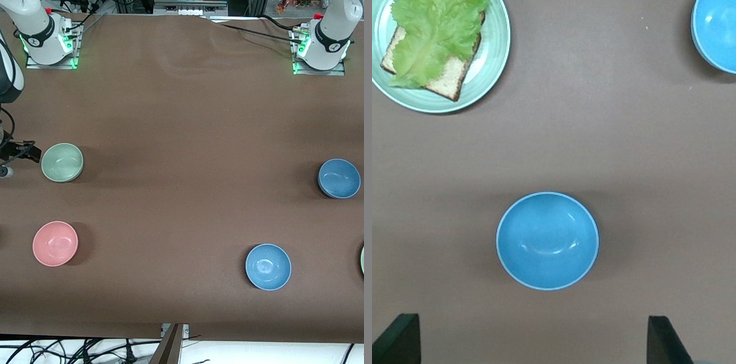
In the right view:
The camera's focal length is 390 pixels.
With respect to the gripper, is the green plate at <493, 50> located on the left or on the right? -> Left
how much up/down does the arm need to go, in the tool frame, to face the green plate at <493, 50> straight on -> 0.201 meters up
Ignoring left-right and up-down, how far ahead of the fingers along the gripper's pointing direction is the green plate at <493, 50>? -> 0.364 meters
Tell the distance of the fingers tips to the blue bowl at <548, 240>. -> 0.386 meters
